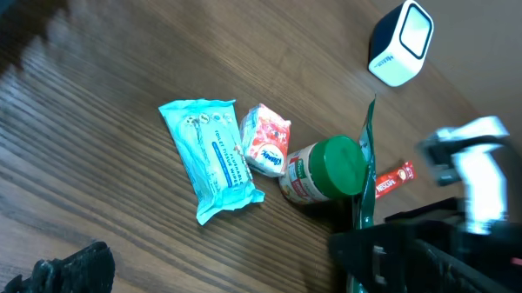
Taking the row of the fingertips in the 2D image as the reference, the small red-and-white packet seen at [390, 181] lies above it.
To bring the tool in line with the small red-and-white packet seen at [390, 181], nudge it right.
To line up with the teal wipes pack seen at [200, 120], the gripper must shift left.
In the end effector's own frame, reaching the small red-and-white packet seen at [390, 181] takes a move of 8 inches to the right, 6 inches down and 13 inches forward.
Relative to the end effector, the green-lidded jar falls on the right.
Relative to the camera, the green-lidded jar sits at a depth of 11 inches.
